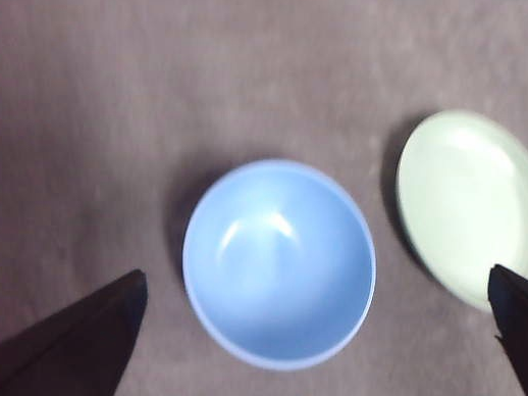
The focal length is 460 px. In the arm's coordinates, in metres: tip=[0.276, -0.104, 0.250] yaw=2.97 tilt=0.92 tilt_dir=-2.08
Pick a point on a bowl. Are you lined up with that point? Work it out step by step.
Bowl: at (279, 264)
Going straight down, the gripper lands at: (182, 364)
Error right in the picture: about 0.063 m
Error up in the picture: about 0.074 m
Picture right, in the arm's axes = (cos(yaw), sin(yaw)) = (cos(2.97), sin(2.97)) = (-0.985, 0.171)
Picture up, in the arm's axes = (-sin(yaw), cos(yaw)) = (-0.171, -0.985)
Move = error right * picture right + error up * picture up = 0.063 * (-0.985, 0.171) + 0.074 * (-0.171, -0.985) = (-0.075, -0.062) m
Target = tip + move = (0.276, -0.104) + (-0.075, -0.062) = (0.201, -0.166) m
Distance to move = sqrt((-0.075)^2 + (-0.062)^2) = 0.097 m
Lined up (within 0.02 m)? 0.097 >= 0.02, so no
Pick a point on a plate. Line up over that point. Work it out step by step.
Plate: at (474, 205)
Going straight down, the gripper lands at: (182, 364)
Error right in the picture: about 0.265 m
Error up in the picture: about 0.157 m
Picture right, in the arm's axes = (cos(yaw), sin(yaw)) = (cos(2.97), sin(2.97)) = (-0.985, 0.171)
Picture up, in the arm's axes = (-sin(yaw), cos(yaw)) = (-0.171, -0.985)
Move = error right * picture right + error up * picture up = 0.265 * (-0.985, 0.171) + 0.157 * (-0.171, -0.985) = (-0.288, -0.109) m
Target = tip + move = (0.276, -0.104) + (-0.288, -0.109) = (-0.012, -0.213) m
Distance to move = sqrt((-0.288)^2 + (-0.109)^2) = 0.308 m
Lined up before moving (within 0.02 m)? 0.308 >= 0.02, so no
